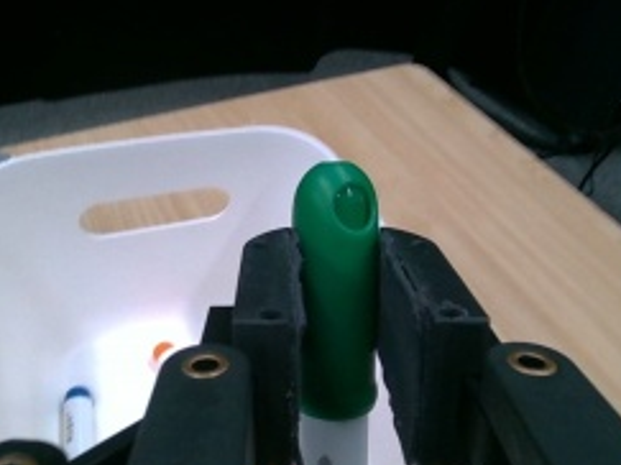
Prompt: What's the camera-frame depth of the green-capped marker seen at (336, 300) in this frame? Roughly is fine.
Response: 99 millimeters

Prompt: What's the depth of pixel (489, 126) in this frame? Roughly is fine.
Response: 596 millimeters

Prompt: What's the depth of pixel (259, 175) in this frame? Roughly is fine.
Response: 312 millimeters

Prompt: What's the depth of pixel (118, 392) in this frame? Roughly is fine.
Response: 329 millimeters

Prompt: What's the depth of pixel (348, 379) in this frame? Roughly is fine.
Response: 103 millimeters

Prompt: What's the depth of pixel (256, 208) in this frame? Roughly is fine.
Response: 330 millimeters

